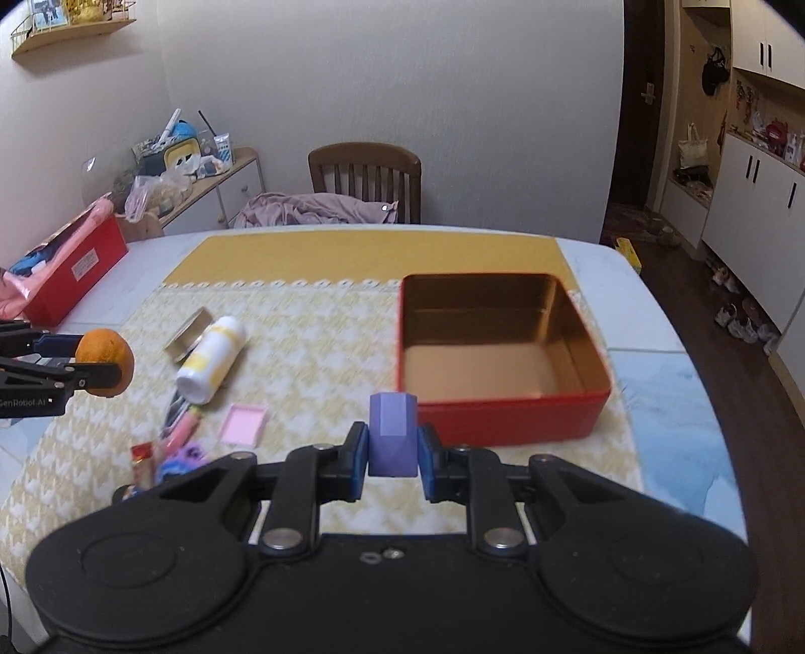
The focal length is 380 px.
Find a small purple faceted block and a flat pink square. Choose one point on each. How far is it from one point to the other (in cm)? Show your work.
Small purple faceted block: at (393, 435), depth ≈ 12.7 cm
Flat pink square: at (244, 425), depth ≈ 34.0 cm
Difference in the image plane ≈ 15.3 cm
Depth difference = 34.0 - 12.7 = 21.3 cm
Total distance = √(difference in the image plane² + depth difference²) = √(15.3² + 21.3²) = 26.2 cm
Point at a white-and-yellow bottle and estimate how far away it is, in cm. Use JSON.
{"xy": [214, 358], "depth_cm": 35.5}
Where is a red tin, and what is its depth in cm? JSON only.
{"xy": [508, 418], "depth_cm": 28.4}
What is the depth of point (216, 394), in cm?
37.7
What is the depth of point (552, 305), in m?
0.412
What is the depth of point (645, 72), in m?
1.710
